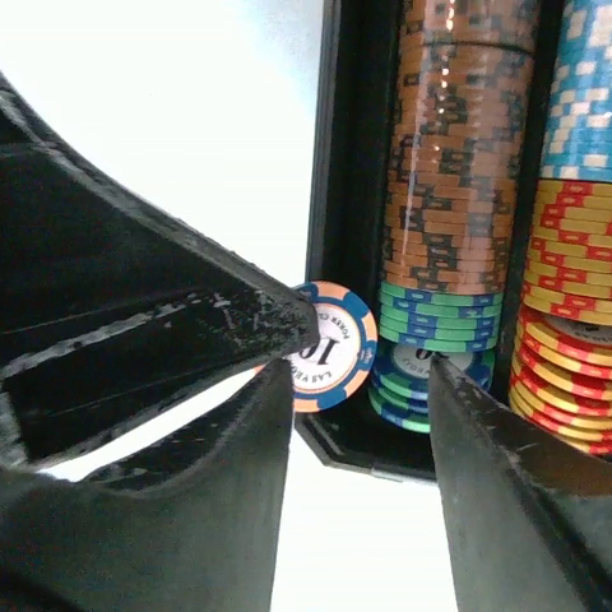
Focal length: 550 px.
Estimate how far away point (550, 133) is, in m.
0.155
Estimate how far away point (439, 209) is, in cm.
15.4
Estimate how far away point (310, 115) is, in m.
0.205
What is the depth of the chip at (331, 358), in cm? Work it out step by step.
True size ≈ 3.7 cm
Opposite edges: (326, 408), (340, 287)
Size in pixels = sqrt((340 - 326)^2 + (408 - 287)^2) = 122 px
Distance = focal length * true size / size in pixels = 550 * 3.7 / 122 = 16.7 cm
